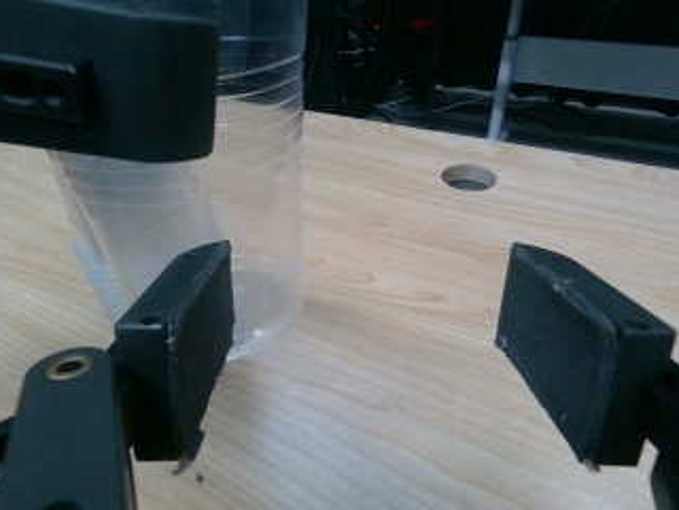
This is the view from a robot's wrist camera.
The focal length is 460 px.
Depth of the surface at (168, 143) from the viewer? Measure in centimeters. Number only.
7.5
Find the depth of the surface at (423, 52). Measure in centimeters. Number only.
201.8
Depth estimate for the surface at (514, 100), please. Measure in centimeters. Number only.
203.5
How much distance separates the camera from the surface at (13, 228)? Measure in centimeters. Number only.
40.0
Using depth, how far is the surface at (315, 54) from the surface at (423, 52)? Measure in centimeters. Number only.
63.9
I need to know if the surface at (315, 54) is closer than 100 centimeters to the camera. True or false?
False.
